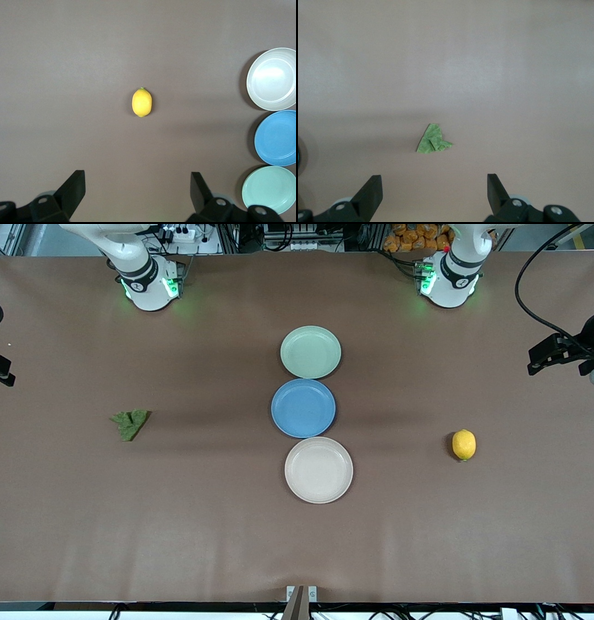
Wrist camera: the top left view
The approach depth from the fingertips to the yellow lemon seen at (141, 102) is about 38.6 centimeters.
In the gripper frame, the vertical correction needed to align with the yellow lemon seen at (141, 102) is 6.1 centimeters up.
